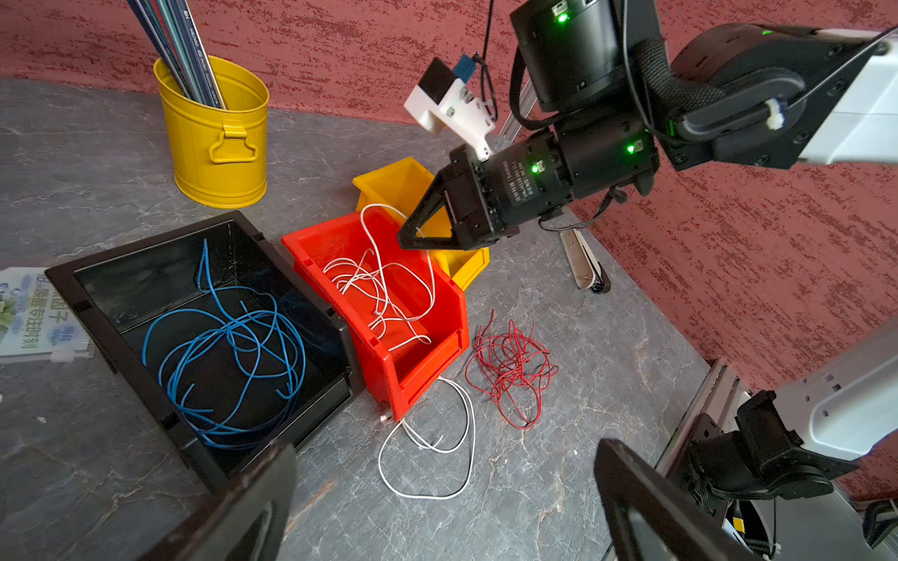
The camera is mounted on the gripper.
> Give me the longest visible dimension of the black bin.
18.2 cm
